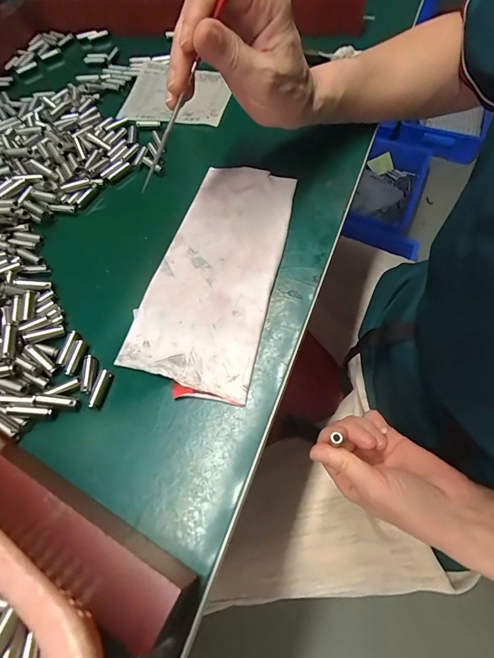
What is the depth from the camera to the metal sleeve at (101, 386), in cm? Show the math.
Opposite edges: (107, 370), (92, 408)
True size across the line of sight ≈ 2.6 cm
Apparent size = √((107 − 92)² + (408 − 370)²) = 41 px
Focal length ≈ 350 px
Distance = focal length × true size ÷ apparent size = 350 × 2.6 ÷ 41 = 22.2 cm
